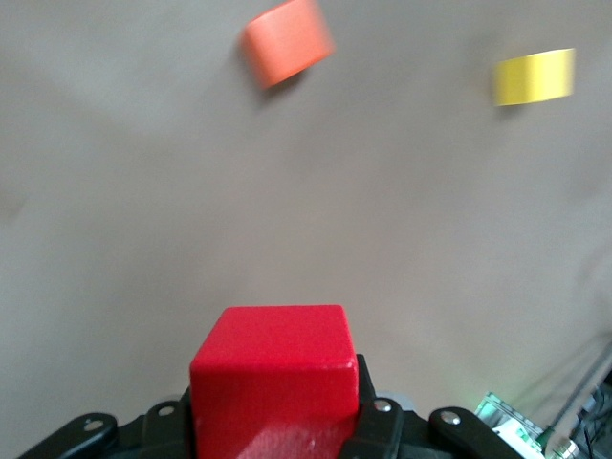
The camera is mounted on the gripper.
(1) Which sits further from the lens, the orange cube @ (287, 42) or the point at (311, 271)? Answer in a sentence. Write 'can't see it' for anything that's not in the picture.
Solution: Between the orange cube @ (287, 42) and the point at (311, 271), the one that lies farther from the camera is the point at (311, 271).
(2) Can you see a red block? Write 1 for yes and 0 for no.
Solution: 1
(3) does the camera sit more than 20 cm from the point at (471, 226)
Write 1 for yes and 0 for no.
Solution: 1
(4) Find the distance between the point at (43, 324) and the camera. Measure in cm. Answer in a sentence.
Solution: From where the picture was taken, the point at (43, 324) is about 31.9 cm away.
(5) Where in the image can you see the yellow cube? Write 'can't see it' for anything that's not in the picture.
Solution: (535, 76)
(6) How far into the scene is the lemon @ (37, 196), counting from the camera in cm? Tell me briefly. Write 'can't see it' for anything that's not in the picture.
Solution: can't see it
